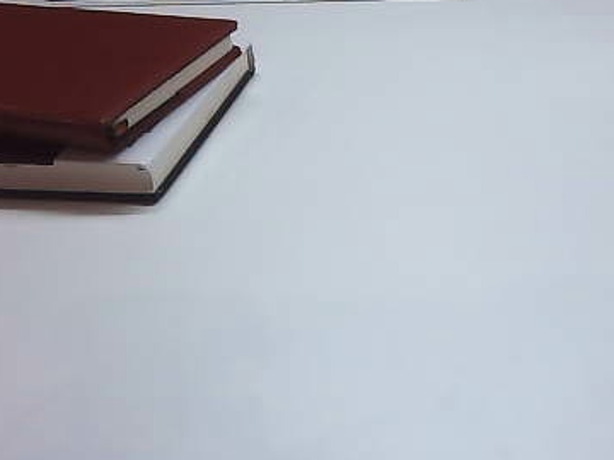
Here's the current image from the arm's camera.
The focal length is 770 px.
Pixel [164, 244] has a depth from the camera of 15.3 inches.
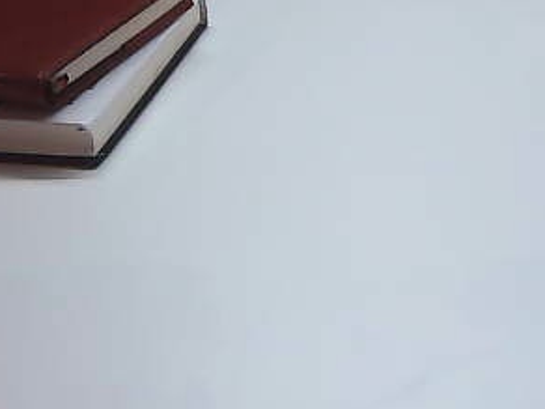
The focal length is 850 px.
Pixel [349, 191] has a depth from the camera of 15.1 inches.
